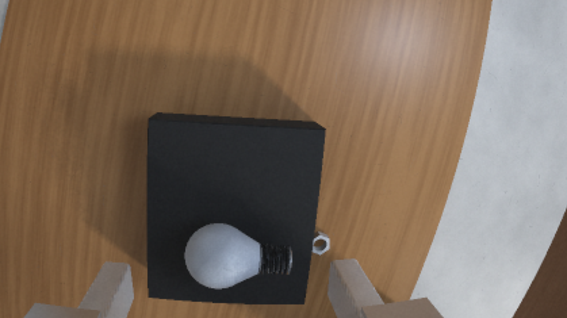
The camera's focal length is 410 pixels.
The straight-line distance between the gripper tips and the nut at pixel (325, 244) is 145 mm.
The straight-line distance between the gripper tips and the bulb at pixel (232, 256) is 66 mm.
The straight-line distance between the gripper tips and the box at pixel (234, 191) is 95 mm.
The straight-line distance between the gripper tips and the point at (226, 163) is 96 mm.
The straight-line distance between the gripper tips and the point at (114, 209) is 148 mm.
